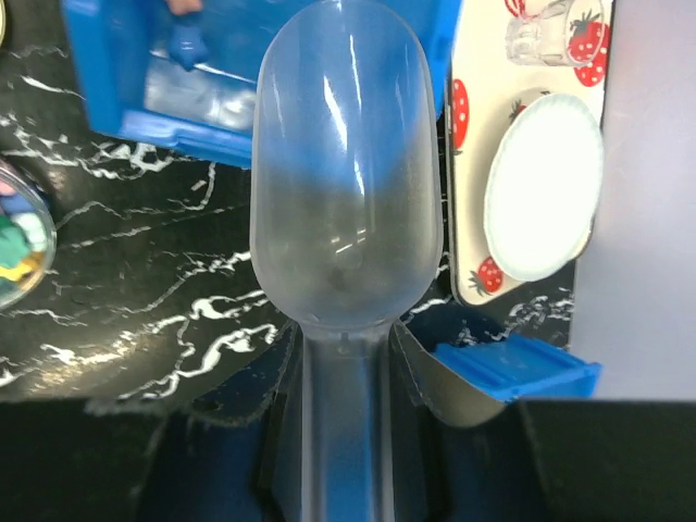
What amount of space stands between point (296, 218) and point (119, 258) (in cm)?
24.0

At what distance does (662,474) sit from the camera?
1.18 inches

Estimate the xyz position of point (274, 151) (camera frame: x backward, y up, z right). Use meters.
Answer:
(-0.122, 0.033, -0.022)

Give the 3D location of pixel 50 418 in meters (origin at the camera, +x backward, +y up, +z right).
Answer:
(-0.033, -0.012, -0.024)

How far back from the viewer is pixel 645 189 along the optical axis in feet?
1.729

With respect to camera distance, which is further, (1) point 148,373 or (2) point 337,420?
(1) point 148,373

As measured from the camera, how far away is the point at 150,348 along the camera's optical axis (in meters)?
0.333

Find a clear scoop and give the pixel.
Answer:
[346,196]

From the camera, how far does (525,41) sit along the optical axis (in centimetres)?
41.9

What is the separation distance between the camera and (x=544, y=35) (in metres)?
0.397

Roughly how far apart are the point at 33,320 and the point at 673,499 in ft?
1.152

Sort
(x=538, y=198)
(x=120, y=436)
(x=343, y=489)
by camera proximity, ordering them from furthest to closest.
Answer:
(x=538, y=198) > (x=343, y=489) > (x=120, y=436)

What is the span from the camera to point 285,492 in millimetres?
82

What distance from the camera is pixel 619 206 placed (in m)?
0.562

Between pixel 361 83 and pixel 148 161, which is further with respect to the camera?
pixel 148 161

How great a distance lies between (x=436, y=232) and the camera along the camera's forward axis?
0.131 metres

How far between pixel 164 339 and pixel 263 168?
26.0 centimetres

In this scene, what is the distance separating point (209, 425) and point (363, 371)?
0.082 metres
